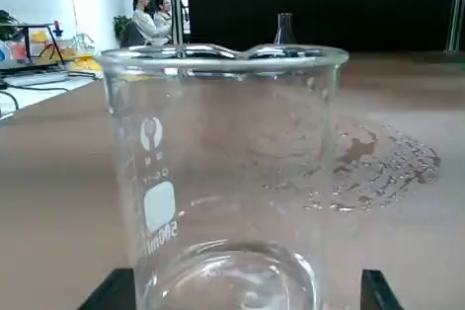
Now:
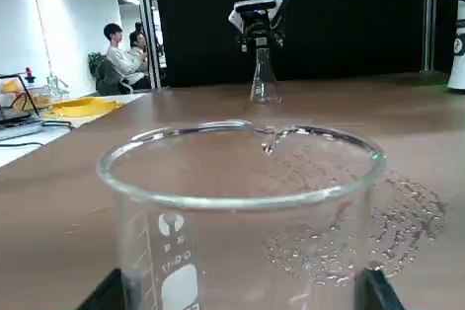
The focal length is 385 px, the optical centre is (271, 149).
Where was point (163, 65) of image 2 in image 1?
[187, 31]
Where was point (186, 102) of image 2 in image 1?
hidden
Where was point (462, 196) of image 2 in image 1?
[460, 155]
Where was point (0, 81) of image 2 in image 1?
[30, 31]
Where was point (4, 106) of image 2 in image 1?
[33, 55]
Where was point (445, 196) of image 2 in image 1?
[443, 154]
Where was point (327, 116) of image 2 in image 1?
[342, 83]
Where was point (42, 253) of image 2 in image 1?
[65, 171]
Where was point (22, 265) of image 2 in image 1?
[47, 178]
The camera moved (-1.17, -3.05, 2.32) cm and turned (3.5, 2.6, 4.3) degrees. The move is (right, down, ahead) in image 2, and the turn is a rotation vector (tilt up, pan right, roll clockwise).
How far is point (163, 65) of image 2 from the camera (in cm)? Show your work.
Same point in image 1: (187, 31)
Lens distortion: small
With the camera's turn undone = (187, 31) rotated by (-3.5, -2.6, -4.3) degrees = (162, 62)
Shift in y = 62 - 65 = -3 px, too small to triangulate
Depth ≈ 158.4 cm
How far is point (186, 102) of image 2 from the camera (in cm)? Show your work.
Same point in image 1: hidden, so can't triangulate
Depth ≈ 116.1 cm
